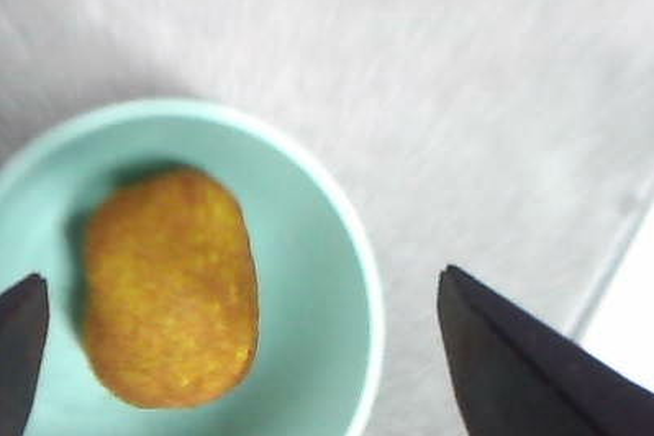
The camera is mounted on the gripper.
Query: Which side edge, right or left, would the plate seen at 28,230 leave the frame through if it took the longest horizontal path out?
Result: Right.
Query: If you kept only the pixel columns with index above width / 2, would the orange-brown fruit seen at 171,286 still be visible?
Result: No.
